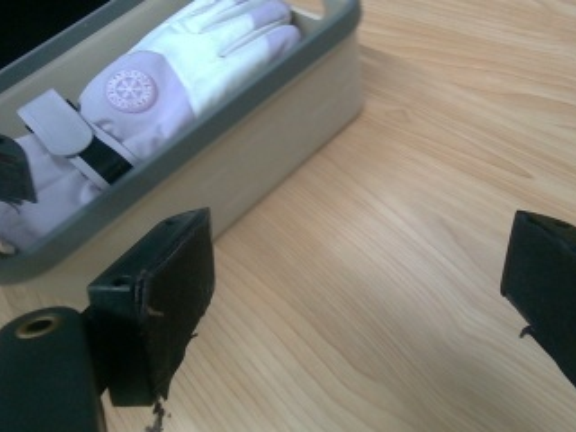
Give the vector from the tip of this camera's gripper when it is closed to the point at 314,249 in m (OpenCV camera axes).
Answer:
(-0.001, 0.015, 0.135)

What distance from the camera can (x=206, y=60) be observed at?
10.21 inches

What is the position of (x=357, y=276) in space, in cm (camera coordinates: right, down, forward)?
(4.1, 3.5, 22.8)

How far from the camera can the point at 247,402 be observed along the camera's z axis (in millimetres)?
208

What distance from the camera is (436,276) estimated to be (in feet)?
0.70

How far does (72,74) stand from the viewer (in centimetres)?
32.4

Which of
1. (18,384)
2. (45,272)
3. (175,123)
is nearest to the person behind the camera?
(18,384)

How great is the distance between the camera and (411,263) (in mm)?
222

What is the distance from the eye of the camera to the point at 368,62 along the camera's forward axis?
331 millimetres

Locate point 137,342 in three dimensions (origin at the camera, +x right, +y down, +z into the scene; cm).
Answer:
(-2.5, 2.1, 6.7)

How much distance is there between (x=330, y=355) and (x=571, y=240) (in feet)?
0.51

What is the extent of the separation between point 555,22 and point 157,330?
36.9 centimetres

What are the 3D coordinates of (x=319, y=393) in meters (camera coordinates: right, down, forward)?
(0.016, 0.091, 0.199)

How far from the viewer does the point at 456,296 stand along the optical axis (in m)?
0.20

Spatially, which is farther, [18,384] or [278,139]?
[278,139]

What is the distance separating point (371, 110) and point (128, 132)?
172 millimetres

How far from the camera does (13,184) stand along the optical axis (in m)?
0.14

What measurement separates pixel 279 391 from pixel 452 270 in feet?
0.38

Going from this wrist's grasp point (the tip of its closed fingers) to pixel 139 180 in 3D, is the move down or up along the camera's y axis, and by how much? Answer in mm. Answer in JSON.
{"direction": "up", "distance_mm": 24}

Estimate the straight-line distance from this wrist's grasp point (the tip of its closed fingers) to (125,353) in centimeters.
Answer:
6.5

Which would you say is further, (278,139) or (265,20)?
(265,20)

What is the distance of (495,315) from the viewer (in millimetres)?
193

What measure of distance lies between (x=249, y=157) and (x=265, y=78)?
5.1cm

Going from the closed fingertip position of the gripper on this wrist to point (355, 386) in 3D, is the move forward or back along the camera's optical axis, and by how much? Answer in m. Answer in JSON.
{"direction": "forward", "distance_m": 0.085}

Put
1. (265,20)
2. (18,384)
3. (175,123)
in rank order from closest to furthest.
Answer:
(18,384), (175,123), (265,20)

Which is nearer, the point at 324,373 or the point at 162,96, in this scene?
the point at 324,373

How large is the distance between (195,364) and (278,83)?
0.545 feet
